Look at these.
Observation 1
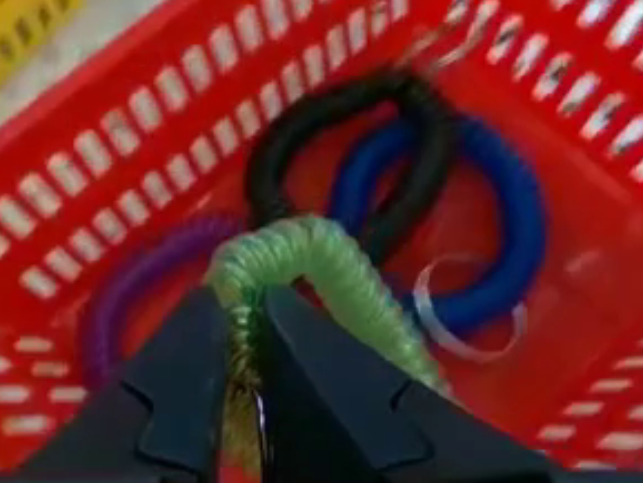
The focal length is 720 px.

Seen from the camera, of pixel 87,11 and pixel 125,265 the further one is pixel 87,11.
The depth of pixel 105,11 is 203 mm.
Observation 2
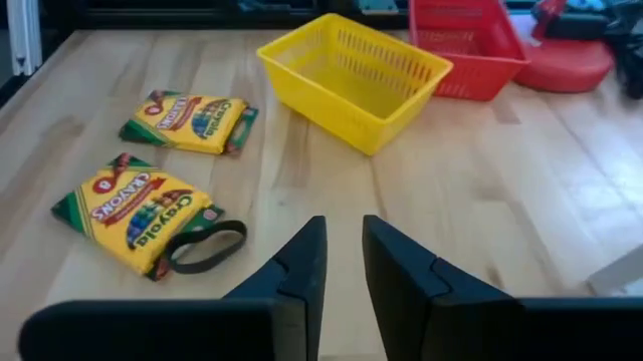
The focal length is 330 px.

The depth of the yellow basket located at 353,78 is 369 mm.
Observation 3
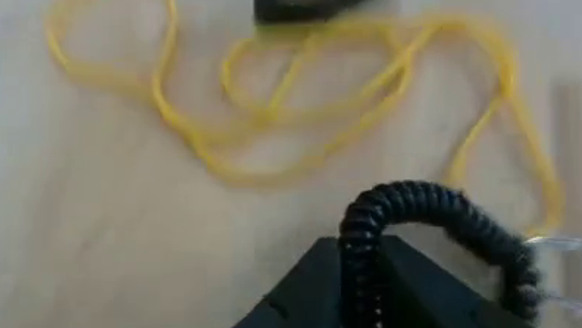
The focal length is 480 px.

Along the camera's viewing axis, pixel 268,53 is 153 mm out.
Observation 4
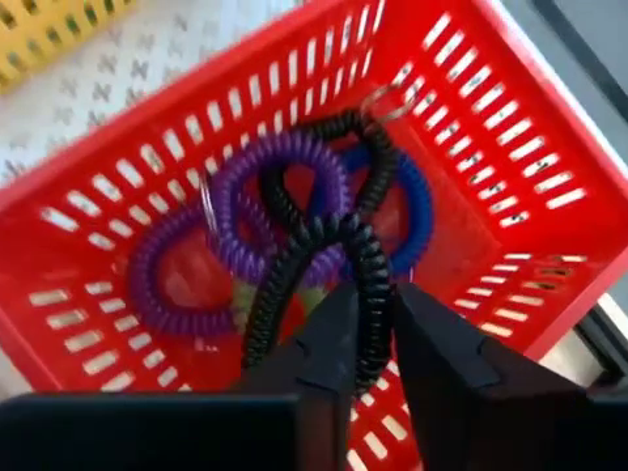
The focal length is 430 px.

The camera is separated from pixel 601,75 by 1331 mm.
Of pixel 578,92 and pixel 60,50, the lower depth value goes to pixel 60,50.
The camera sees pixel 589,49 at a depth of 1338 mm.
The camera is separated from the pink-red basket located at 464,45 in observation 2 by 430 mm.
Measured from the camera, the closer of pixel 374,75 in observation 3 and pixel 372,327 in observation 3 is pixel 372,327 in observation 3.
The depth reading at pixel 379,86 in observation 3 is 149 mm.
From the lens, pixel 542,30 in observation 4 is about 1328 mm away.
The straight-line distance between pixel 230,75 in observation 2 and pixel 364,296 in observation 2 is 289 mm.
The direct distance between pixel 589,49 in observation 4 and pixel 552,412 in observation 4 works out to 1694 mm.
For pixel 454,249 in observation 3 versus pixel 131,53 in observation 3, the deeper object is pixel 131,53 in observation 3.
